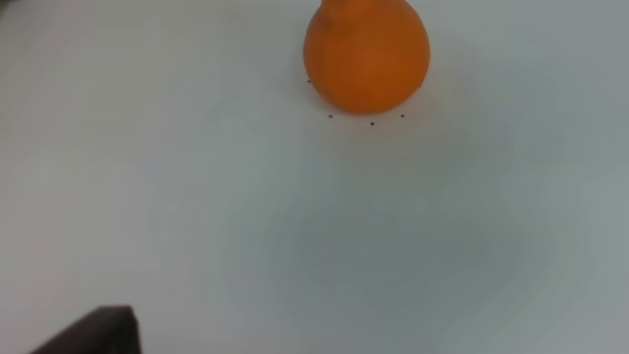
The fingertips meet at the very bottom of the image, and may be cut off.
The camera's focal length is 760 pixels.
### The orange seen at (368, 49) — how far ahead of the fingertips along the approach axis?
13.1 inches

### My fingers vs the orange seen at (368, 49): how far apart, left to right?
left 0.5 inches

